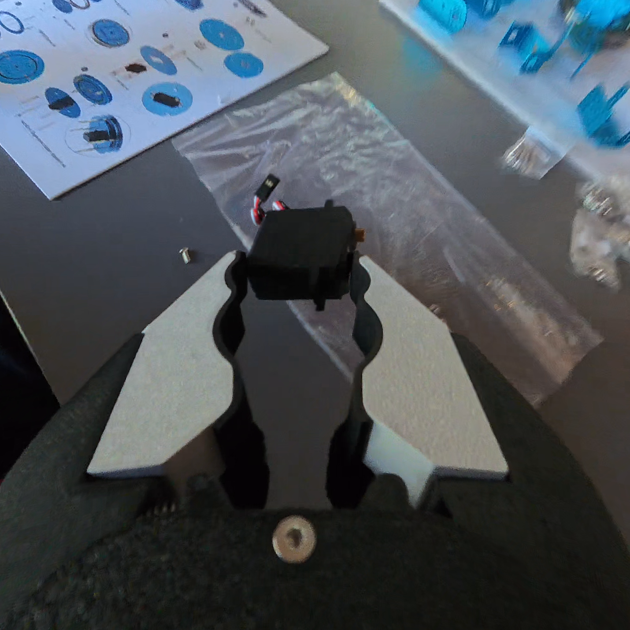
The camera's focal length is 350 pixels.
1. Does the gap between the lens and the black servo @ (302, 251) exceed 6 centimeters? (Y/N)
Y
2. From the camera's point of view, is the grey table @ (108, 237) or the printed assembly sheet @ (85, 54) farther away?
The printed assembly sheet.
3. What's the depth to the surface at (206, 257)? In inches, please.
Roughly 9.4 inches.
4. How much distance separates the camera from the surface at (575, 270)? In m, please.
It's roughly 0.284 meters from the lens.
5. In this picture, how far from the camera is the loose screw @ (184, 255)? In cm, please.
Close to 23.2 centimeters.
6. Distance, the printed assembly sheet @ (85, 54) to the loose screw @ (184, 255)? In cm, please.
Just about 21.6 centimeters.
